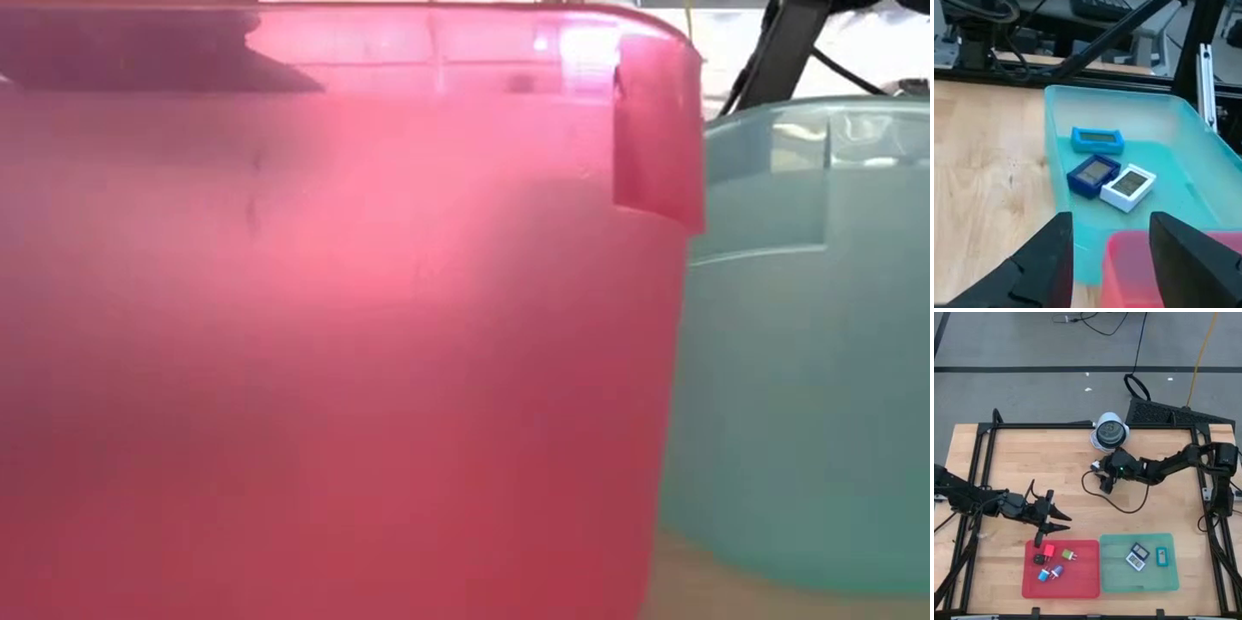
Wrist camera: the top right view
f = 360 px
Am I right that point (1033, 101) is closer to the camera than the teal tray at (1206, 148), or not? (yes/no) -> No
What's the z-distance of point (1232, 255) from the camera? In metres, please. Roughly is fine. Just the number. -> 0.08
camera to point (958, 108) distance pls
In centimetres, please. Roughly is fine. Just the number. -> 49
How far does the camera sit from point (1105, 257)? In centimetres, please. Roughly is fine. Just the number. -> 23
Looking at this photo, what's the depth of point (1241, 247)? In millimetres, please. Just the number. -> 269
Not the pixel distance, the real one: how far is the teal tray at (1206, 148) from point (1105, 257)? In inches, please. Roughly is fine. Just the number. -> 9
